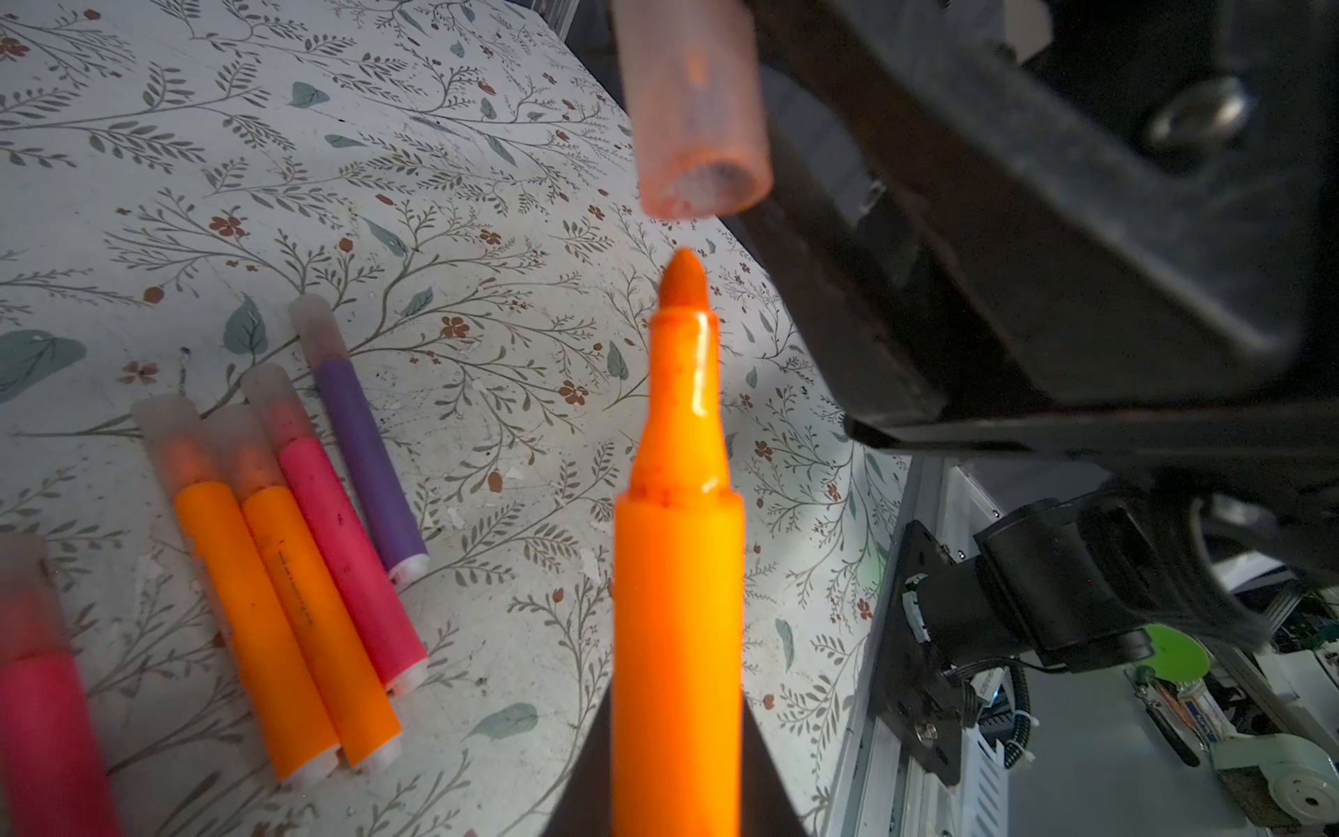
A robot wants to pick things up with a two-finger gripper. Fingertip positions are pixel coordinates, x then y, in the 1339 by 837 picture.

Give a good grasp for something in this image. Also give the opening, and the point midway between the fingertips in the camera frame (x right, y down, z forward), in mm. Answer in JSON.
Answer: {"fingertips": [[128, 543], [417, 468]], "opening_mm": 87, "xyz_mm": [-143, 29, 180]}

